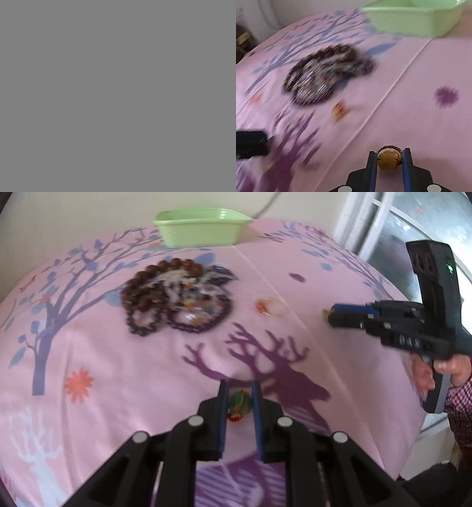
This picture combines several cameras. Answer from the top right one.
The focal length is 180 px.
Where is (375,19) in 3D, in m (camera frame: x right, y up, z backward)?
(0.034, 0.137, -0.300)

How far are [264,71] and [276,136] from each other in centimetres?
22.7

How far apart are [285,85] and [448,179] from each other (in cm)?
24.9

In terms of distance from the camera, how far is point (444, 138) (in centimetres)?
12.6

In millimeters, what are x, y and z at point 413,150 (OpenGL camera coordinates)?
(46, -42, -128)

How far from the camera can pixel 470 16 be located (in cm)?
29.4

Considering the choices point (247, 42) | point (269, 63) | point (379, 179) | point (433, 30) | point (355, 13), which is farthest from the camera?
point (247, 42)

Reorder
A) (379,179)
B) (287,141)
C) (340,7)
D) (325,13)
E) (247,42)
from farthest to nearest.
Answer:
(247,42), (325,13), (340,7), (287,141), (379,179)

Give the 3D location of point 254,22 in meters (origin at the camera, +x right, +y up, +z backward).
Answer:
(-0.477, 0.342, -0.692)

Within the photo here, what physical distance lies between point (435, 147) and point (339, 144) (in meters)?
0.082

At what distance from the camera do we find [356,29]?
1.198 ft

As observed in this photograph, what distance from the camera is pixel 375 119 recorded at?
16.5cm

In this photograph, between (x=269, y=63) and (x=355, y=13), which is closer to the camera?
(x=269, y=63)

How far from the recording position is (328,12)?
58.3 cm

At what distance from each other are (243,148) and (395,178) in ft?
0.478

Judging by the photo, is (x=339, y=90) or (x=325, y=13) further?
(x=325, y=13)

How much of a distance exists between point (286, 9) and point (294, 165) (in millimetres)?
729

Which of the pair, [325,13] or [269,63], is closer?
[269,63]

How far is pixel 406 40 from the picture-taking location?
0.266m

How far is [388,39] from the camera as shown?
28.6 cm

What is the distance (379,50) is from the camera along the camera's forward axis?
0.865 ft

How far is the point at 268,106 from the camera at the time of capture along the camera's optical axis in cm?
24.9

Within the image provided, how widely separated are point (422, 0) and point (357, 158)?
37.6 centimetres
